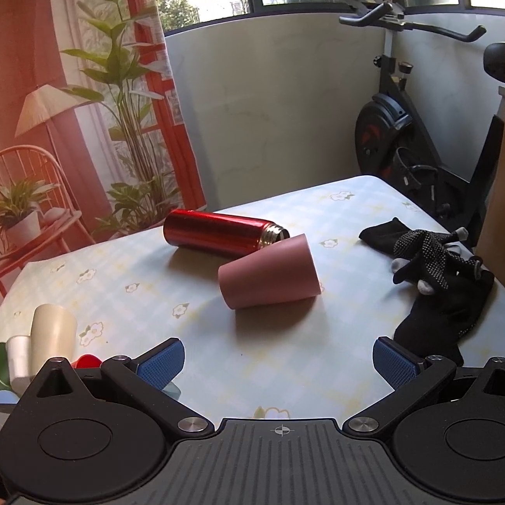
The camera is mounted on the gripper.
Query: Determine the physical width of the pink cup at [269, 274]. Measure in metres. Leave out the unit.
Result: 0.065
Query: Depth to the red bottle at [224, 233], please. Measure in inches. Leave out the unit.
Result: 16.1
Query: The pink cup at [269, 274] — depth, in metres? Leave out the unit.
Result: 0.320
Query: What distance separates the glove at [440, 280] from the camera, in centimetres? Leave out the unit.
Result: 31.5
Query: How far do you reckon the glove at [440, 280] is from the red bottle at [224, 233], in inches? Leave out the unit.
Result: 11.7
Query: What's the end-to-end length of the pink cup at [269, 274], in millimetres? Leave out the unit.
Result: 111
